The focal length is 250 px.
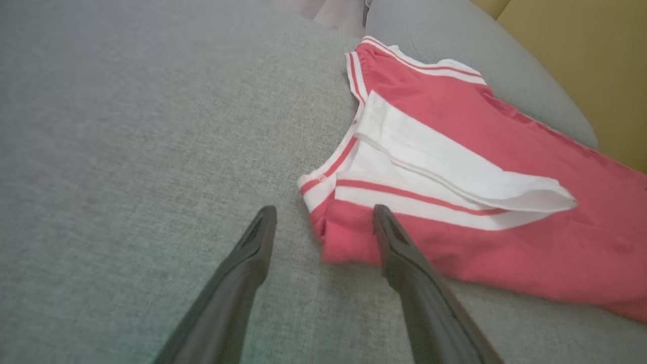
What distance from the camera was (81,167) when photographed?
0.101 meters

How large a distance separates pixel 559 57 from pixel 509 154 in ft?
3.177

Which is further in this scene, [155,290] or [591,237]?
[591,237]

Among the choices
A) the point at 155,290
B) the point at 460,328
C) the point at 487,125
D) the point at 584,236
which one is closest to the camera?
the point at 460,328

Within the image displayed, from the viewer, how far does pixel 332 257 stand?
10.5 centimetres

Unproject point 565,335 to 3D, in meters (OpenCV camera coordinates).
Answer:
(0.135, 0.079, 0.129)

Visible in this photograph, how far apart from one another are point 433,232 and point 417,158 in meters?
0.052

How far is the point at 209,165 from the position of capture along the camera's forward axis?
119mm

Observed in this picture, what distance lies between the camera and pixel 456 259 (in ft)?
0.396

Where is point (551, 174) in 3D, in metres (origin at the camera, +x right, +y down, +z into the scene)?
(0.199, -0.017, 0.208)

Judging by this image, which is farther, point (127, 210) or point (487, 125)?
point (487, 125)

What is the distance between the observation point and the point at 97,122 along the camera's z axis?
0.377 ft

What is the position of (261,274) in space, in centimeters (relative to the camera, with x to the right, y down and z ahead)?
(-2.0, 2.7, 8.0)

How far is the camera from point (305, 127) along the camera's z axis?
154 mm

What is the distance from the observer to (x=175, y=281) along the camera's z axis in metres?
0.091

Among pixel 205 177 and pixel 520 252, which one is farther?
pixel 520 252

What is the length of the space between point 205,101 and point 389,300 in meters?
0.146

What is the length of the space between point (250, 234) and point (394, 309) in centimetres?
7.2

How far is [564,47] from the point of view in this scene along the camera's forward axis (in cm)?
78.5

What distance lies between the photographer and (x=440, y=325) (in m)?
0.060

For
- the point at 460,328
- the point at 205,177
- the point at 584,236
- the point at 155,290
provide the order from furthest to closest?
the point at 584,236 → the point at 205,177 → the point at 155,290 → the point at 460,328

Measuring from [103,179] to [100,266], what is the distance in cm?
3.8

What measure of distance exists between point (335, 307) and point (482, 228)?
8.9 cm
